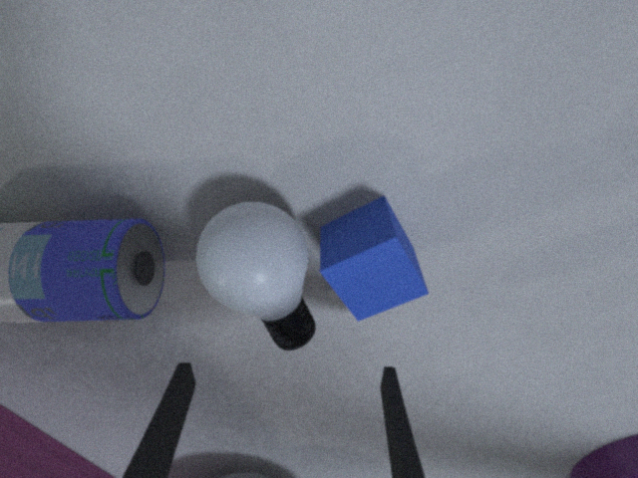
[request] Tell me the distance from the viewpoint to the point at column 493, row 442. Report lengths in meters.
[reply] 0.214 m
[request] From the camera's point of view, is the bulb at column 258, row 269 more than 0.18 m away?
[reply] No
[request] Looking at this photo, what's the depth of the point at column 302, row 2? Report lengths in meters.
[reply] 0.093 m
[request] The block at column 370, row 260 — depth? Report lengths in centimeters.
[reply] 10.8 cm
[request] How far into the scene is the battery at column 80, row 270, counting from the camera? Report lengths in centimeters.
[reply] 10.6 cm
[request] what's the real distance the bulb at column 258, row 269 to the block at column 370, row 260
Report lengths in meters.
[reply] 0.032 m
